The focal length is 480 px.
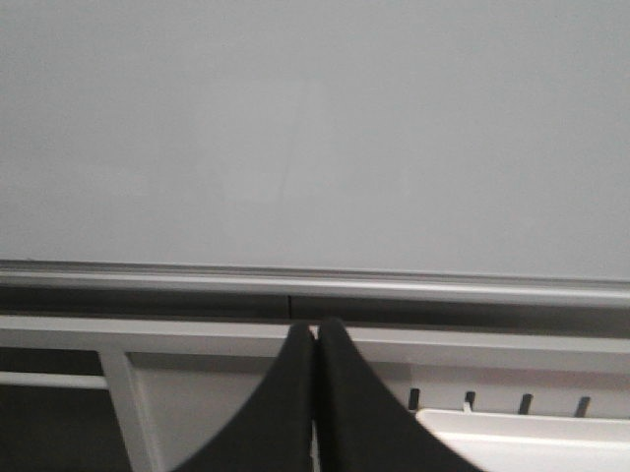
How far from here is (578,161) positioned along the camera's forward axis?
273mm

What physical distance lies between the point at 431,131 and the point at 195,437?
1.027ft

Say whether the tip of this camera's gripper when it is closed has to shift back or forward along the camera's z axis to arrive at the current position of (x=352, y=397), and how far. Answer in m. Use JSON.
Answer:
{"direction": "back", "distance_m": 0.038}

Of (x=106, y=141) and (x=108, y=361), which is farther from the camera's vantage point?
(x=108, y=361)

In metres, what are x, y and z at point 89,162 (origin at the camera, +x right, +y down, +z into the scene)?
(-0.138, -0.038, 0.291)

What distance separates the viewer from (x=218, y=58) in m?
0.260

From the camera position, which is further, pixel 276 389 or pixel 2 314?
pixel 2 314

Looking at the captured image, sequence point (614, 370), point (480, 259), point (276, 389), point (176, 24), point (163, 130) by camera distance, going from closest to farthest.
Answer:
point (276, 389)
point (176, 24)
point (163, 130)
point (480, 259)
point (614, 370)

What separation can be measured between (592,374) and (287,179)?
0.261 metres

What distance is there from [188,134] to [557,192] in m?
0.216

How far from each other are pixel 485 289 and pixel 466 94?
12.6cm

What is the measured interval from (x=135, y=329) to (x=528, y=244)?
0.887ft

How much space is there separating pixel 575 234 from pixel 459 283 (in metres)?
0.074

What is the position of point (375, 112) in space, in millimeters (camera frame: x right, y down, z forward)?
(31, -63, 268)

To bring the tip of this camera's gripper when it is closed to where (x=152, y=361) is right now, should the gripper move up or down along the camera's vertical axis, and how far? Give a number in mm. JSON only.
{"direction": "down", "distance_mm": 70}

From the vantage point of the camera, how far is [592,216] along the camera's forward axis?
28.7 centimetres

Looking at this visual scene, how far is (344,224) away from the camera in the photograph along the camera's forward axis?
0.986 feet

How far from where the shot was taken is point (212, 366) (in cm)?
36.5

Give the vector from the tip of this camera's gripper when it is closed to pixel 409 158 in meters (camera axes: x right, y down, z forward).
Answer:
(0.051, -0.070, 0.161)

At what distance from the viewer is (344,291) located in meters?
0.319

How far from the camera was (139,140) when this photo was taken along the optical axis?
11.12 inches

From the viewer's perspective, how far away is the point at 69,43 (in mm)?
260

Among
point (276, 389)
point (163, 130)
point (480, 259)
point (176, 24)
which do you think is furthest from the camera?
point (480, 259)

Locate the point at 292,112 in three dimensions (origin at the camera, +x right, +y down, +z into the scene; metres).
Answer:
(-0.015, -0.064, 0.270)

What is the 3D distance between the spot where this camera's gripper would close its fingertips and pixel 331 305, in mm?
218

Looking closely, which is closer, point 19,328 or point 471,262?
point 471,262

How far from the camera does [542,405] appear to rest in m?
0.370
